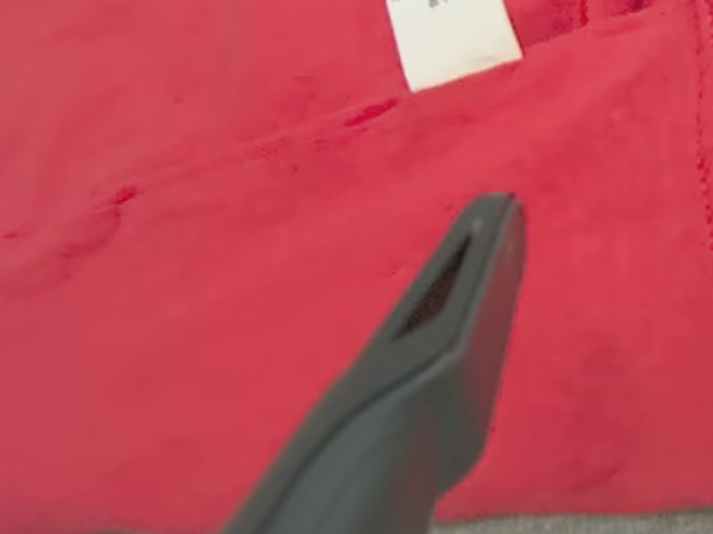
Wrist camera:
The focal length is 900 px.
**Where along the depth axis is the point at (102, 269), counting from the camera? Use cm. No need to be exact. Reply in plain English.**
The point at (102, 269) sits 25 centimeters from the camera.

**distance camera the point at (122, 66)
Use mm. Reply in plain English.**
The range from the camera to the point at (122, 66) is 304 millimeters.

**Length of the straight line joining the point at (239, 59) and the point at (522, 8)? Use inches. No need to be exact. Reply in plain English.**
The direct distance between the point at (239, 59) and the point at (522, 8) works out to 3 inches.

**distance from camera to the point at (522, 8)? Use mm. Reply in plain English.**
In this image, the depth of the point at (522, 8) is roughly 206 millimeters.

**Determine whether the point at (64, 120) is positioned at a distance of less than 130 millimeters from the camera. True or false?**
false

